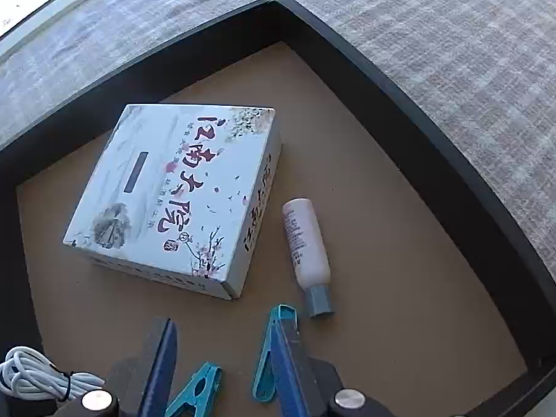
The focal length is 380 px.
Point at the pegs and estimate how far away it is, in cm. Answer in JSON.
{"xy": [200, 395], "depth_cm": 20.1}
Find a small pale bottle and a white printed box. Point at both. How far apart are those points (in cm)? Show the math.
Small pale bottle: pixel (305, 244), depth ≈ 21.5 cm
White printed box: pixel (172, 200), depth ≈ 23.1 cm
Gap across the image ≈ 8.2 cm
Depth gap = 23.1 - 21.5 = 1.6 cm
Distance = √(gap across the image² + depth gap²) = √(8.2² + 1.6²) = 8.4 cm
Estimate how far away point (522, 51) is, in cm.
25.4
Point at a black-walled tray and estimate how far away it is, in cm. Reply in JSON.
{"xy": [407, 132], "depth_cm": 21.1}
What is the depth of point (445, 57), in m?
0.273
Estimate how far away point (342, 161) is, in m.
0.255
